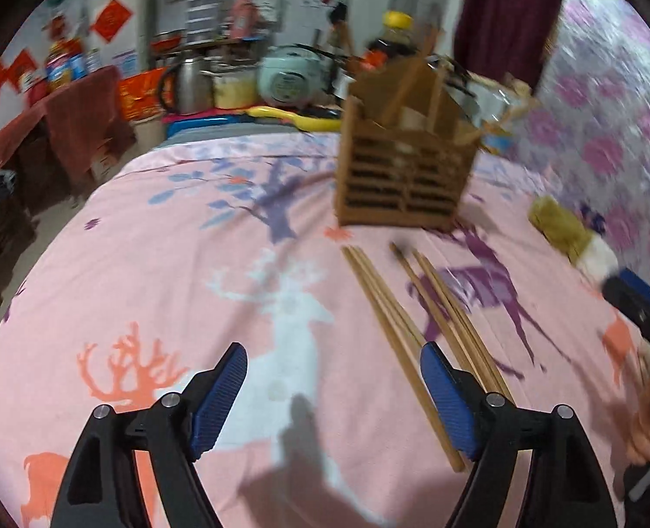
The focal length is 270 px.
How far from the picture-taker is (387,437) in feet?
0.441

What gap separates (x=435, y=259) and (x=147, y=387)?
28.3 centimetres

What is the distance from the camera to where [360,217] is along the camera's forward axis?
288 millimetres

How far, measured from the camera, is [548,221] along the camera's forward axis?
323mm

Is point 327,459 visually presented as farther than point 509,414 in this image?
Yes

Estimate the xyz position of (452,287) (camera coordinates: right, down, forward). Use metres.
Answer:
(0.122, 0.021, 0.236)

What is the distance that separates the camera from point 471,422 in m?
0.059

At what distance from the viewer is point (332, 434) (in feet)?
0.441

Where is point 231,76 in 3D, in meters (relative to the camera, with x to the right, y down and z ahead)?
(-0.312, -0.617, 0.681)

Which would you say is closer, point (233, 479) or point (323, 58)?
point (233, 479)

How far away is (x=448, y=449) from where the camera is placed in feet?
0.416

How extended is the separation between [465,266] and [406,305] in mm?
101

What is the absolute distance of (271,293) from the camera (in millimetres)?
210

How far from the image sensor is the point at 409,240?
0.284 m

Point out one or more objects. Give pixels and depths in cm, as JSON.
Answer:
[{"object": "pink deer-print cloth", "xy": [168, 258], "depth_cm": 22.7}, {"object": "slatted wooden utensil holder", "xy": [399, 176], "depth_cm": 25.9}]

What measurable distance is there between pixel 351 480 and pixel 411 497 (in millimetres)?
39

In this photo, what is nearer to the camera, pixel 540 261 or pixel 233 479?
pixel 233 479

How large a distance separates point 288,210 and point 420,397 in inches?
9.27
